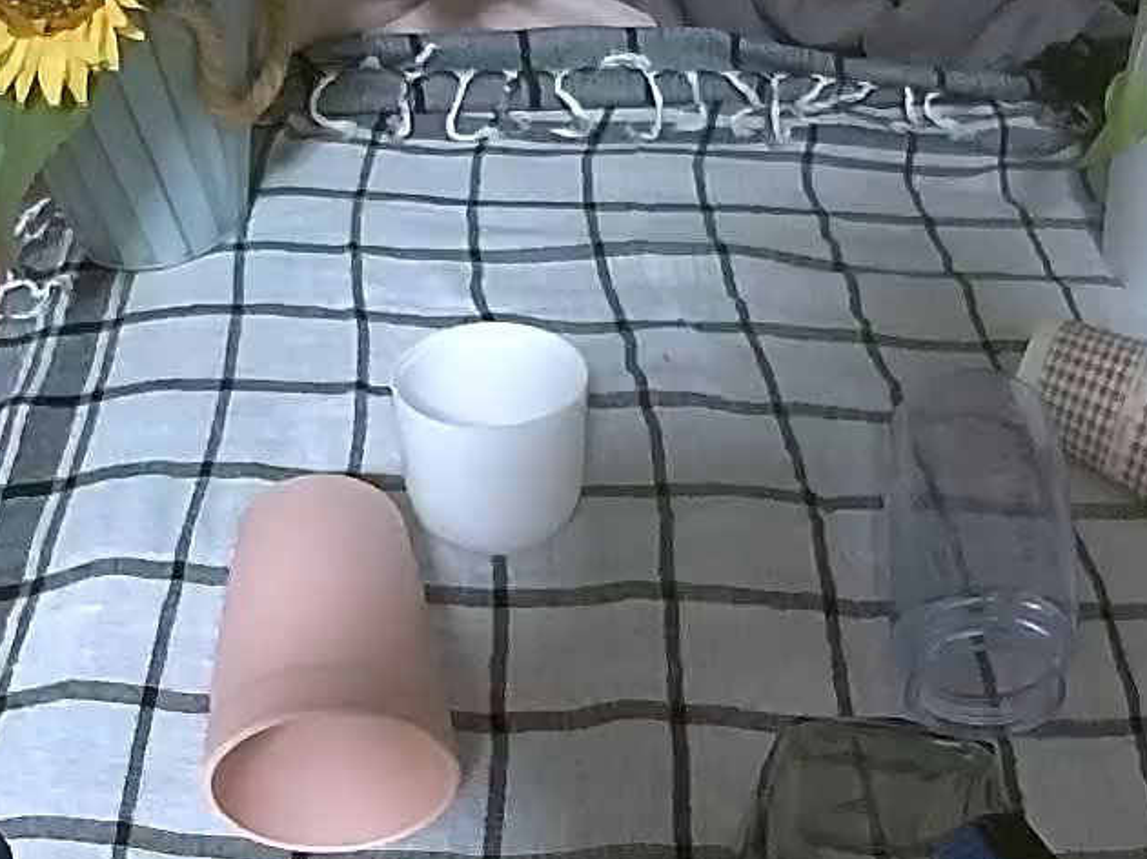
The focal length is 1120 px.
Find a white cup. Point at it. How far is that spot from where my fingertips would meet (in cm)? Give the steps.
Where the fingertips would meet: at (473, 797), depth: about 13.1 cm
White cup: at (492, 434), depth: about 37.0 cm
Ahead = object depth - fingertip depth = 37.0 - 13.1 = 23.9 cm
Right of the fingertips: about 0.6 cm
Down from the fingertips: about -5.8 cm
Total distance = sqrt(ahead^2 + right^2 + down^2) = sqrt(23.9^2 + 0.6^2 + (-5.8)^2) = 24.6 cm
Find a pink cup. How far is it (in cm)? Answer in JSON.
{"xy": [323, 663], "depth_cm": 30.9}
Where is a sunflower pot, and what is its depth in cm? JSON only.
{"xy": [142, 144], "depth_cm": 49.1}
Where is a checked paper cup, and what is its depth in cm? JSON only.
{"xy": [1129, 408], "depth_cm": 39.9}
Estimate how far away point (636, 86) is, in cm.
61.4
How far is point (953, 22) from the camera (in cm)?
56.6
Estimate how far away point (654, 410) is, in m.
0.47
